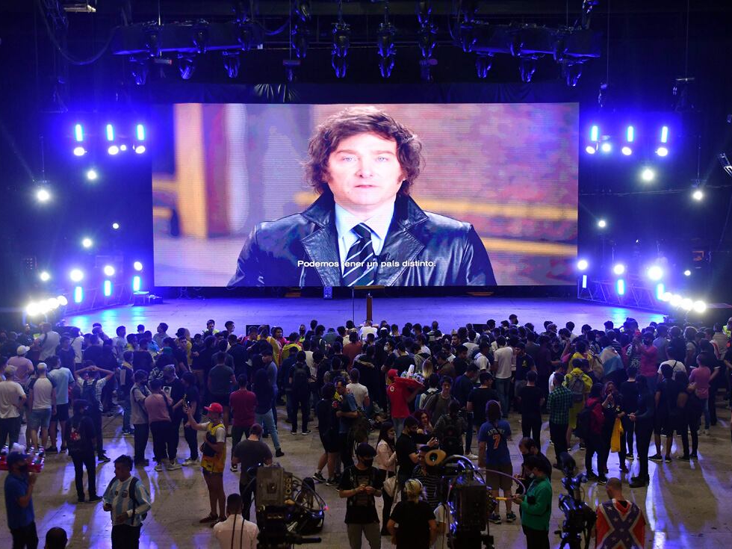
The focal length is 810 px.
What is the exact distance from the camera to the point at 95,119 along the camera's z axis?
2224cm

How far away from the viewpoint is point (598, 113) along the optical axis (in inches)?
873

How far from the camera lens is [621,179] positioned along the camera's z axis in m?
23.9

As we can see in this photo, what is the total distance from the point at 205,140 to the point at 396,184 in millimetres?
5238

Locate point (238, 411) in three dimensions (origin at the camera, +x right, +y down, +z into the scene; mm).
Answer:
(-1469, 1578, 9416)

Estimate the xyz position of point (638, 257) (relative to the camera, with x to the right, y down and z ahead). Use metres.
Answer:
(7.60, -0.48, 22.53)

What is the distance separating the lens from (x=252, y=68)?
23402 millimetres

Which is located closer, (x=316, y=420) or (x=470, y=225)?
(x=316, y=420)

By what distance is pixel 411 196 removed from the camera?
21.5m

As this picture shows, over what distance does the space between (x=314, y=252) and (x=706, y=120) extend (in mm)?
11496

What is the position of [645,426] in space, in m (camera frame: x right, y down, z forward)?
(3.16, 1.72, 9.12)

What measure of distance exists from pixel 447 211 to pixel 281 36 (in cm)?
669

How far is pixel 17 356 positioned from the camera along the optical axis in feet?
37.1

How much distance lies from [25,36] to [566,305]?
16.3m

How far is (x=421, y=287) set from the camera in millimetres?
24813

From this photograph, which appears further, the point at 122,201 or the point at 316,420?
the point at 122,201

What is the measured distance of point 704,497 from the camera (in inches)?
348

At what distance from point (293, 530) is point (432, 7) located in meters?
16.9

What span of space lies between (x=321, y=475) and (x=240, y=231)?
1330 centimetres

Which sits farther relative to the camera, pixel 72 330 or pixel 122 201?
pixel 122 201

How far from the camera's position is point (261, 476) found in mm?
6092
